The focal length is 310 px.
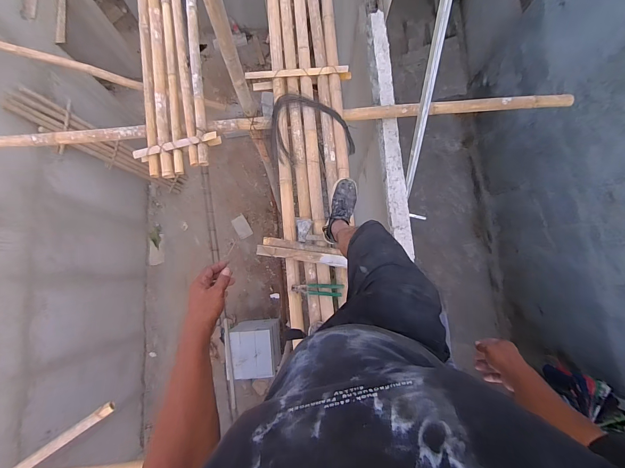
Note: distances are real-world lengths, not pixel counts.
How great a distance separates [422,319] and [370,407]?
1.319 feet

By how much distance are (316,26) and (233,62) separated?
61.1cm

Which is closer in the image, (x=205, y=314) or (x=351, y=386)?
(x=351, y=386)

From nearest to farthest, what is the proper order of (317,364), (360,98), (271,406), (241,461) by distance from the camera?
(241,461)
(271,406)
(317,364)
(360,98)

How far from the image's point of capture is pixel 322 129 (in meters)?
1.562

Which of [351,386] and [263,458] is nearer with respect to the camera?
[263,458]

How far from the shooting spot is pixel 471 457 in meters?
0.206

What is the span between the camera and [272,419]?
10.87 inches

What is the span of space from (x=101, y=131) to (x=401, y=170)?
5.254ft

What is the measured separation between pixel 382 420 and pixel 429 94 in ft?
4.529

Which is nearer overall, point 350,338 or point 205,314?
point 350,338

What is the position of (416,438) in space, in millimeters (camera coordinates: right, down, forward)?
(76, 150, 225)

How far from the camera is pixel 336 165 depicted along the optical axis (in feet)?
5.049

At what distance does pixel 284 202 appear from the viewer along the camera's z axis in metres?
1.525

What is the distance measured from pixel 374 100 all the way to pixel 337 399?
1.743m

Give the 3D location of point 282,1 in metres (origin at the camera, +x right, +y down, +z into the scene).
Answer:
(-0.159, -1.250, 1.647)

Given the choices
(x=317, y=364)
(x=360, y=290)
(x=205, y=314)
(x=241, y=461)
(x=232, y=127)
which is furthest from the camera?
(x=232, y=127)

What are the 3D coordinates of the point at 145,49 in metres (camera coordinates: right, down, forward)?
(-0.893, -0.984, 1.637)

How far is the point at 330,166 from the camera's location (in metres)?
1.554

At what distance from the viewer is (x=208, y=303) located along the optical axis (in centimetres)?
56.5

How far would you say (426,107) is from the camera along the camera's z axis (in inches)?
52.86

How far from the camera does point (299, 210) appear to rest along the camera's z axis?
1.519 meters

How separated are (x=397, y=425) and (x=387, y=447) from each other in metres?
0.021
